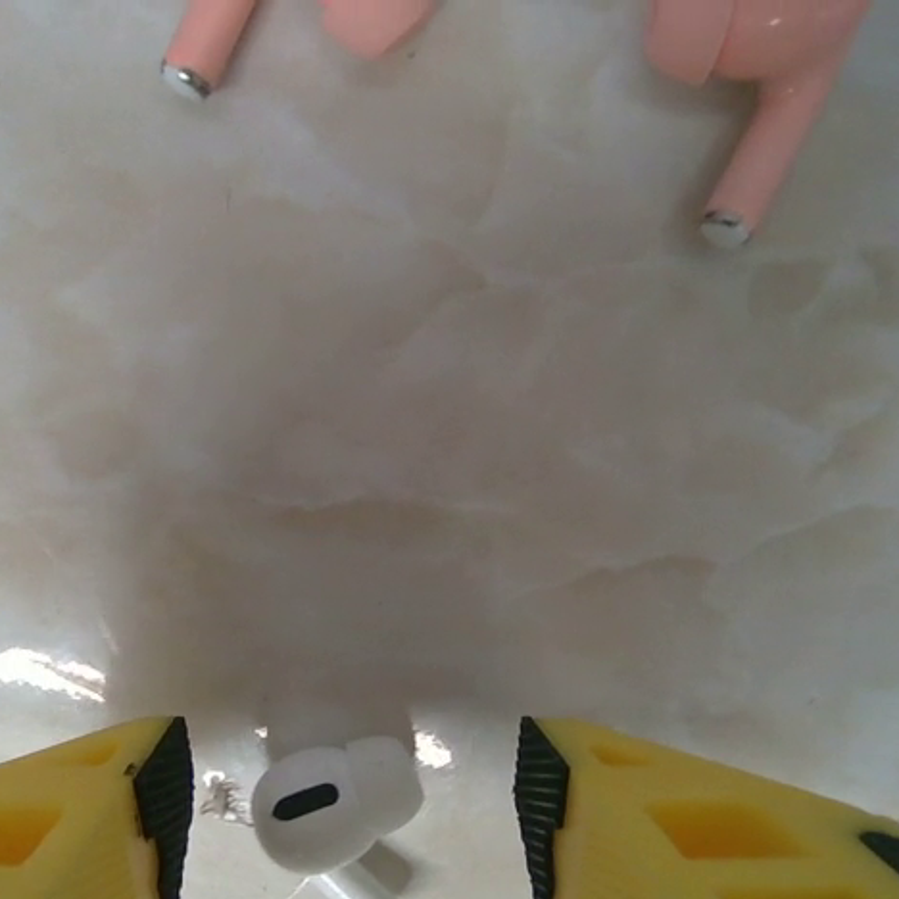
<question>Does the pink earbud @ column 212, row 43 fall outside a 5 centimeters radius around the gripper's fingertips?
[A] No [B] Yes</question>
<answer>[B] Yes</answer>
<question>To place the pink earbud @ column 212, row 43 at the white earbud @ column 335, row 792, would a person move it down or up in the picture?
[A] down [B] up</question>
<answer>[A] down</answer>
